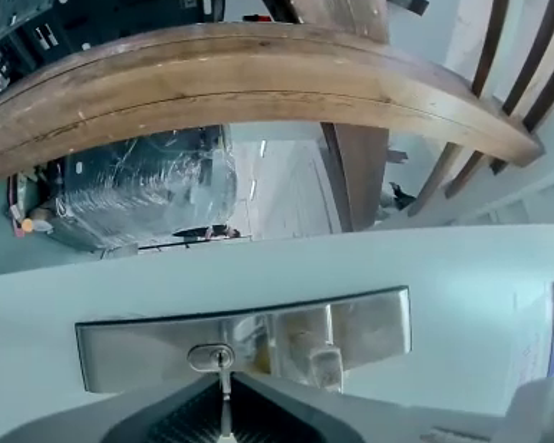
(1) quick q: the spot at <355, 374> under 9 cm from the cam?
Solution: no
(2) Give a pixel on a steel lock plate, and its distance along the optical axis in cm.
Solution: <128, 346>, 12.9 cm
